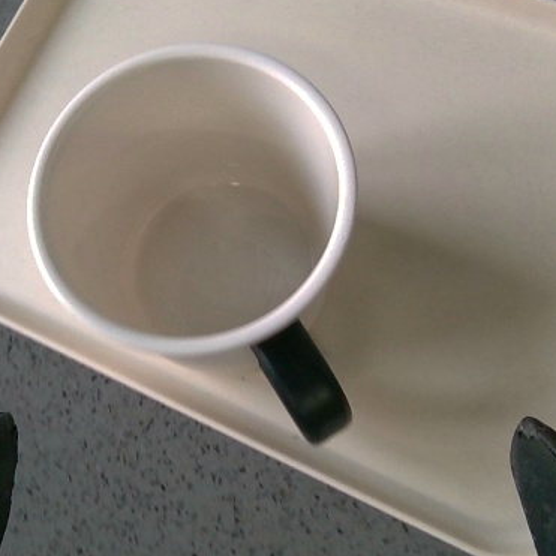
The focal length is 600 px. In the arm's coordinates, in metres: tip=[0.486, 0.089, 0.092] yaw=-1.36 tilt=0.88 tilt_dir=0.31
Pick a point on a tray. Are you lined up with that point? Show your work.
Tray: at (504, 291)
Where the gripper would land if it went straight down: (274, 482)
Error right in the picture ≈ 0.092 m
Error up in the picture ≈ 0.072 m
Picture right, in the arm's axes = (cos(yaw), sin(yaw)) = (cos(-1.36), sin(-1.36)) = (0.209, -0.978)
Picture up, in the arm's axes = (-sin(yaw), cos(yaw)) = (0.978, 0.209)
Move = error right × picture right + error up × picture up = 0.092 × (0.209, -0.978) + 0.072 × (0.978, 0.209) = (0.090, -0.075) m
Target = tip + move = (0.486, 0.089) + (0.090, -0.075) = (0.576, 0.014) m
Distance to move = √(0.090² + (-0.075)²) = 0.117 m
Lined up (within 0.02 m)? 0.117 ≥ 0.02, so no
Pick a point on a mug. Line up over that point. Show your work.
Mug: at (191, 209)
Where the gripper would land if it went straight down: (274, 482)
Error right in the picture ≈ -0.034 m
Error up in the picture ≈ 0.113 m
Picture right, in the arm's axes = (cos(yaw), sin(yaw)) = (cos(-1.36), sin(-1.36)) = (0.209, -0.978)
Picture up, in the arm's axes = (-sin(yaw), cos(yaw)) = (0.978, 0.209)
Move = error right × picture right + error up × picture up = -0.034 × (0.209, -0.978) + 0.113 × (0.978, 0.209) = (0.103, 0.057) m
Target = tip + move = (0.486, 0.089) + (0.103, 0.057) = (0.589, 0.146) m
Distance to move = √(0.103² + 0.057²) = 0.118 m
Already lined up (within 0.02 m)? 0.118 ≥ 0.02, so no
